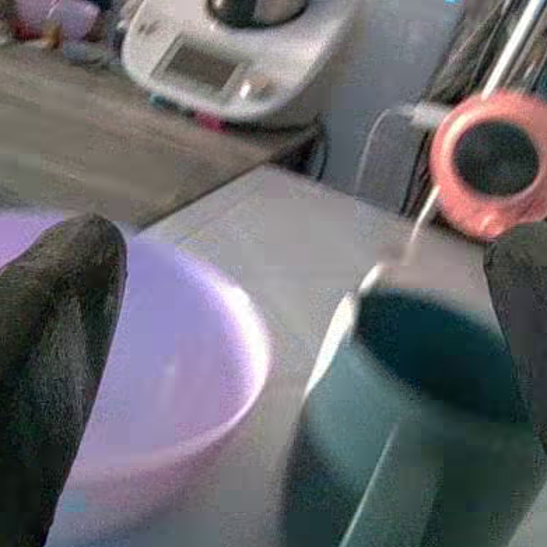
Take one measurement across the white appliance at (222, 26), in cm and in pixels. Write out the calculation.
True size ~ 29.7 cm
Edges: (137, 13), (339, 44)
Size in the image = sqrt((339 - 137)**2 + (44 - 13)**2) = 204 px
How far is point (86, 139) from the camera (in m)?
0.546
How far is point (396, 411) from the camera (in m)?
0.151
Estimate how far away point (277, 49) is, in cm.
76.4
